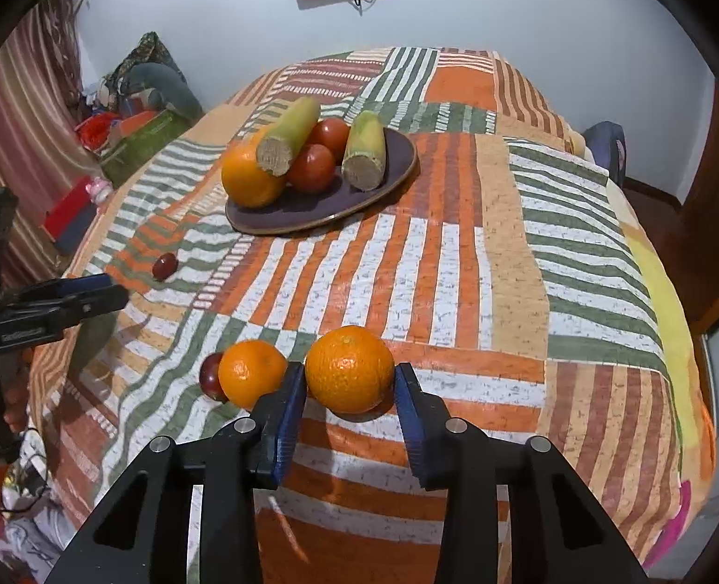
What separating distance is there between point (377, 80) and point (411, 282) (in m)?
0.440

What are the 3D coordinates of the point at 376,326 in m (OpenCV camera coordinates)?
(0.009, 0.018, 0.148)

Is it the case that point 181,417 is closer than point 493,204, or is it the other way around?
point 181,417

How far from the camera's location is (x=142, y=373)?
13.8 centimetres

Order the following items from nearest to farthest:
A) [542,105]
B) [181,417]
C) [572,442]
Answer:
[572,442] < [181,417] < [542,105]

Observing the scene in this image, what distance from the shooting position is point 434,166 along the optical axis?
0.769 ft

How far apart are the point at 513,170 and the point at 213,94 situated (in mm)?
1622

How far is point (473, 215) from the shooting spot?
20.1 cm

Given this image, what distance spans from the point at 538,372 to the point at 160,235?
373 millimetres

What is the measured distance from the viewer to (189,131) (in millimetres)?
395

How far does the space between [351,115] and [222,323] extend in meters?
0.353

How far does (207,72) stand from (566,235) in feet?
5.551

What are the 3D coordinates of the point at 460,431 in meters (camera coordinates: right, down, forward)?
(0.029, 0.040, 0.072)

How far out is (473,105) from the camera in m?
0.340

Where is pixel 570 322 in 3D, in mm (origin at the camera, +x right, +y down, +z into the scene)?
(114, 15, 124)

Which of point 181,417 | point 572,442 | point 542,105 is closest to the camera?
point 572,442

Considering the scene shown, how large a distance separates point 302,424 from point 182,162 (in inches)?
17.89

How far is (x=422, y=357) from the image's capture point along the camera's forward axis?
131 mm

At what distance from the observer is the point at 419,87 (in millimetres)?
385

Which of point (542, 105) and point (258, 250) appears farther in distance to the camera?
point (542, 105)

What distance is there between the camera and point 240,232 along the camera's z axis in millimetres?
229

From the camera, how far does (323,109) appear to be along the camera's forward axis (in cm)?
39.6

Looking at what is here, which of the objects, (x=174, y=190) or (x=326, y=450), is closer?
(x=326, y=450)
